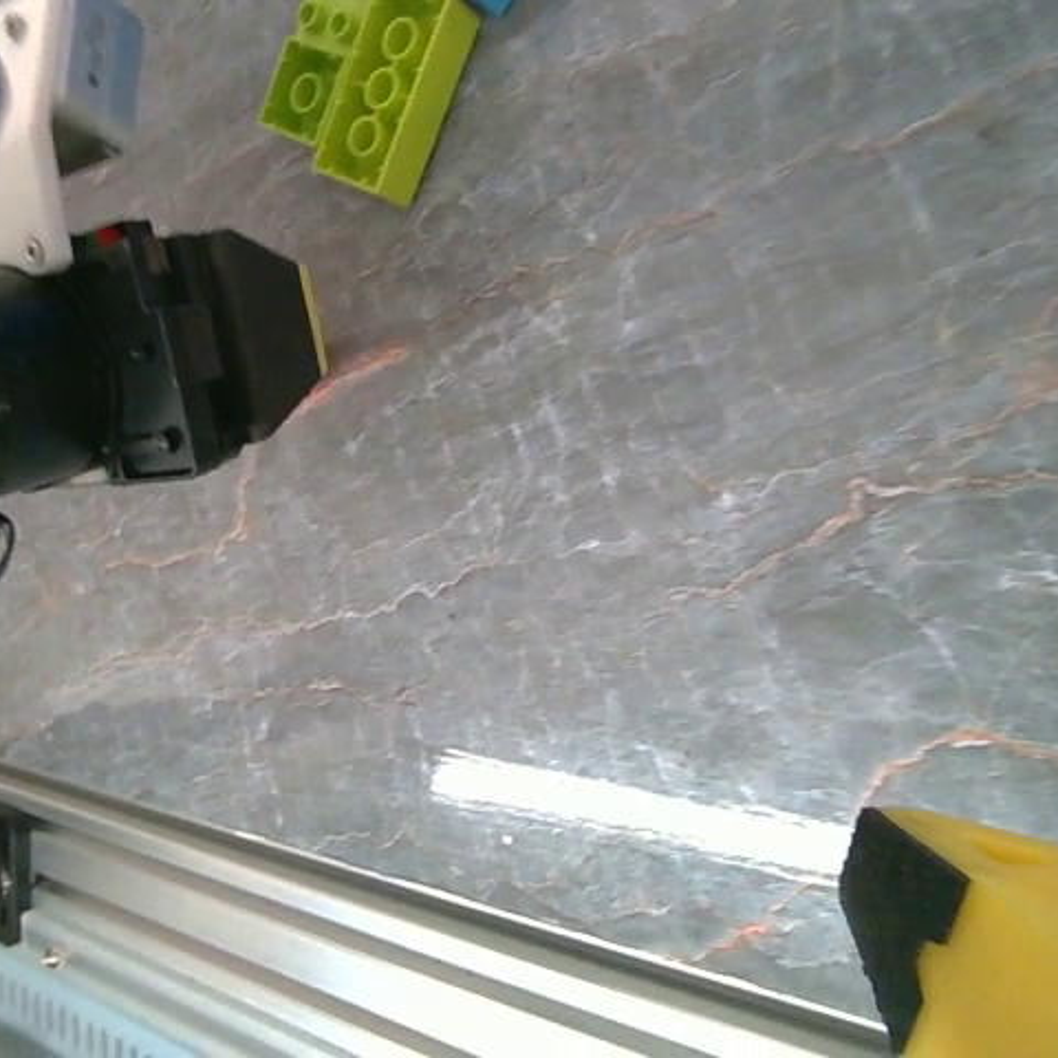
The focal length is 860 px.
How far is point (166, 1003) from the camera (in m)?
0.387
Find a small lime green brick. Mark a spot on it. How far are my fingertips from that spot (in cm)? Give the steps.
Where the fingertips would meet: at (418, 845), depth ≈ 9.3 cm
Small lime green brick: at (413, 49), depth ≈ 27.5 cm
Ahead = object depth - fingertip depth = 27.5 - 9.3 = 18.2 cm
Right of the fingertips ≈ -0.1 cm
Down from the fingertips ≈ -18.7 cm
Distance = sqrt(ahead^2 + right^2 + down^2) = sqrt(18.2^2 + (-0.1)^2 + (-18.7)^2) = 26.1 cm
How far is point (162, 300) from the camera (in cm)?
21.5
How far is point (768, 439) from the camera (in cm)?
23.8
